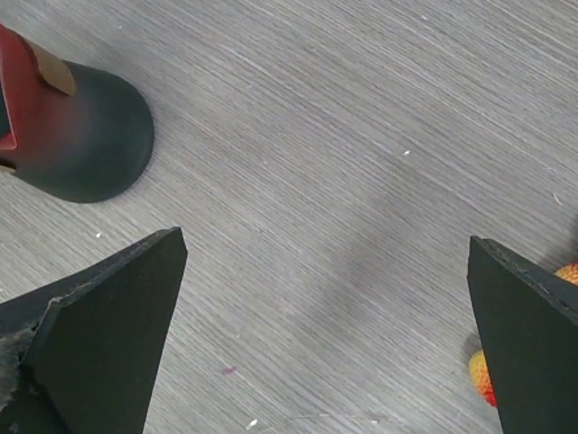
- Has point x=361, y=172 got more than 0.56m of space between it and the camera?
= nope
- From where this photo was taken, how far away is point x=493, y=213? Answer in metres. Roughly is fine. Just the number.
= 0.31
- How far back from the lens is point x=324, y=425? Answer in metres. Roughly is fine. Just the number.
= 0.32
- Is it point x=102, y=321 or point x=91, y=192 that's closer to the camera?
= point x=102, y=321
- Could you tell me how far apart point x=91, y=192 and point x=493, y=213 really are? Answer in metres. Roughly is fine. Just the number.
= 0.25
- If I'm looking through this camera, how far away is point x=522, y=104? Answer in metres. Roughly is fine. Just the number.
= 0.31
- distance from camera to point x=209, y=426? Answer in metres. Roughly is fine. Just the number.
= 0.33
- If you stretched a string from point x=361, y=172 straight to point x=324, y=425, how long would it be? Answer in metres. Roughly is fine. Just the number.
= 0.16
